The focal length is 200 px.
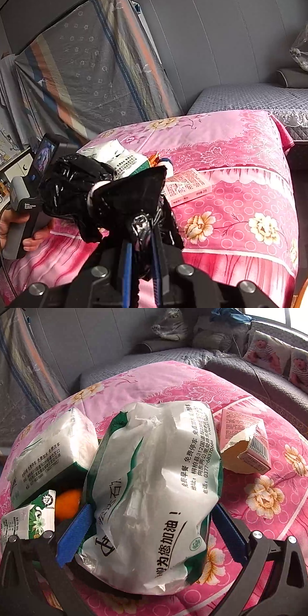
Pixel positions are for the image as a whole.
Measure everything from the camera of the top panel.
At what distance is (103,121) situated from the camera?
6.029 ft

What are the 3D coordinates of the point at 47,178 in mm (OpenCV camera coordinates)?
(-85, 18, 145)

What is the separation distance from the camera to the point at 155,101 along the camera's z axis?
1.606 m

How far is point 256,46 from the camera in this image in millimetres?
1535

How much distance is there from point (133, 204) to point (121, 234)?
1.8 cm

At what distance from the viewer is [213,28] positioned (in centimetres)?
159.5

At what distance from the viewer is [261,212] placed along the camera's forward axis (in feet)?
0.790

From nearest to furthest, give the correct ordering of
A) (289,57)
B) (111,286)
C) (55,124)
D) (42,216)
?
(111,286)
(42,216)
(289,57)
(55,124)

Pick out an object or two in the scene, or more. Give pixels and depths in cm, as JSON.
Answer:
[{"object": "crumpled black plastic bag", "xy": [101, 193], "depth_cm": 11.3}]

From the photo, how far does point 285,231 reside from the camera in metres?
0.220

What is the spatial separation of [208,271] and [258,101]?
1.245 metres

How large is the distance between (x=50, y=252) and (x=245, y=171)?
370 millimetres

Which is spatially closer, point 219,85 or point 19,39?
point 219,85

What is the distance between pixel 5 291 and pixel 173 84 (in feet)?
6.851

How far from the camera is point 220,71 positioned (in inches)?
70.46

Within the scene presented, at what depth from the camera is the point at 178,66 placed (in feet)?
6.226

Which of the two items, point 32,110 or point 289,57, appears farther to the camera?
point 32,110

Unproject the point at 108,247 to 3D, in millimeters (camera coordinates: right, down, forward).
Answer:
(-23, 48, 93)
